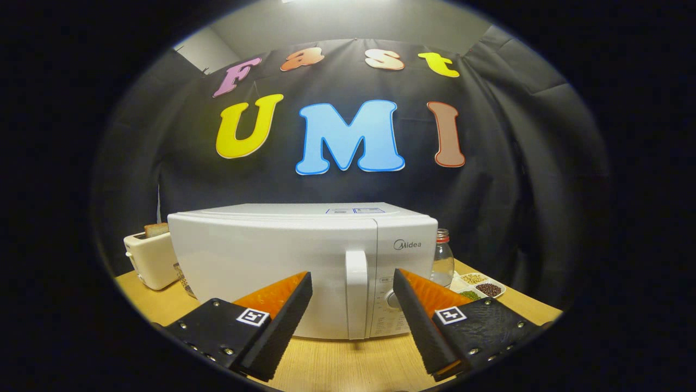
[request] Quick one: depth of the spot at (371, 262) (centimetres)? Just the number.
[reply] 17.6
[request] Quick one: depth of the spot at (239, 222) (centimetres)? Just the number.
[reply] 16.9
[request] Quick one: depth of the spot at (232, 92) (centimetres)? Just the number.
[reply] 53.5
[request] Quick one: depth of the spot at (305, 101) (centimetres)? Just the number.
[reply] 52.2
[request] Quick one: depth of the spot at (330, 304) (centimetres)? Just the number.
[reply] 17.9
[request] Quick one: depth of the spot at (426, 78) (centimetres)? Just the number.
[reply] 53.1
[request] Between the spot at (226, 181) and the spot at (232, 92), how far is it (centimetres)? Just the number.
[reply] 53.7
